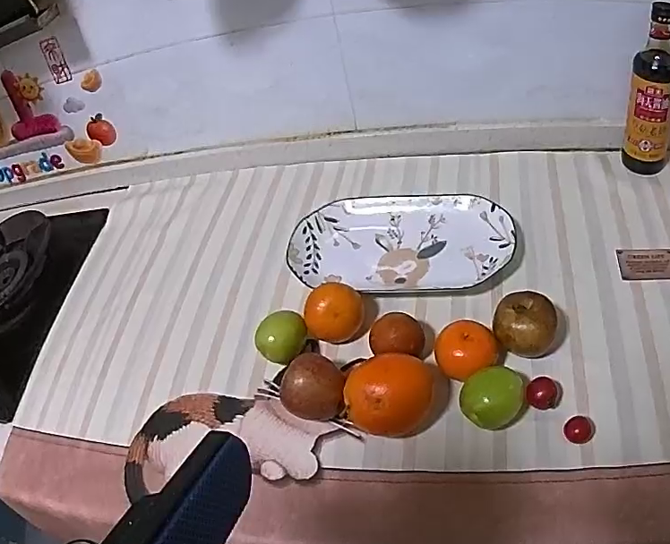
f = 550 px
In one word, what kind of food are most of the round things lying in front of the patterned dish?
Fruit
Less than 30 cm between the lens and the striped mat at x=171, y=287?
No.
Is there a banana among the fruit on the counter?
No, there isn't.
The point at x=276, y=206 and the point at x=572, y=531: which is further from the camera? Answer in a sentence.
My answer is the point at x=276, y=206.
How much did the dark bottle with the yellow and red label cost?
I can't tell what the bottle cost from this photo.
